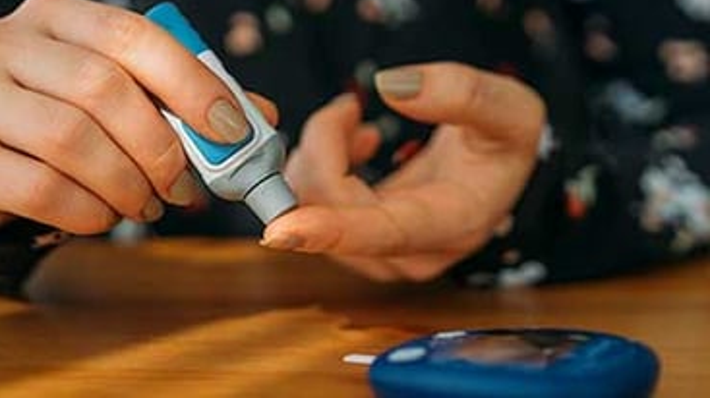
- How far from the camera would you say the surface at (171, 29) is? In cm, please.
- 88.9 cm
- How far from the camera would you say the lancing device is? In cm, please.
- 86.6 cm
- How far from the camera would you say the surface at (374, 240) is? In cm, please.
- 99.7 cm
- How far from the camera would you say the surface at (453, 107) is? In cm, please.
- 98.7 cm
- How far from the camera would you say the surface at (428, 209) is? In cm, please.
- 102.8 cm
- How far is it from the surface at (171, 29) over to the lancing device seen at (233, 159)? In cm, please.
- 5.9 cm
